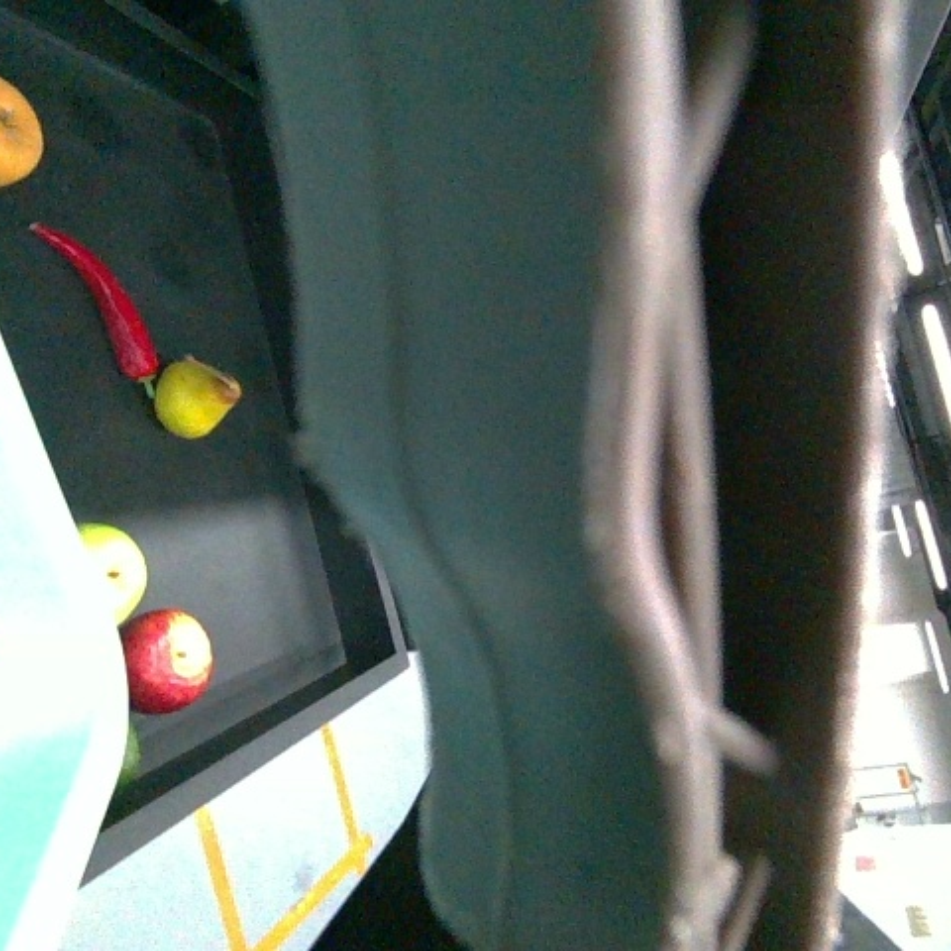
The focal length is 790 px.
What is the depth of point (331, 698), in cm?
78.8
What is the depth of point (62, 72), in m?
0.711
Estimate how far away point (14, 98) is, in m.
0.574
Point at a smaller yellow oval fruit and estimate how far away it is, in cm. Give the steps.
Pixel: (195, 395)
Edges: (174, 433), (210, 367)
Apparent size = √((210 - 174)² + (433 - 367)²) = 75 px
Actual size ≈ 6.9 cm
Depth = focal length × actual size / apparent size = 790 × 6.9 / 75 = 72.7 cm
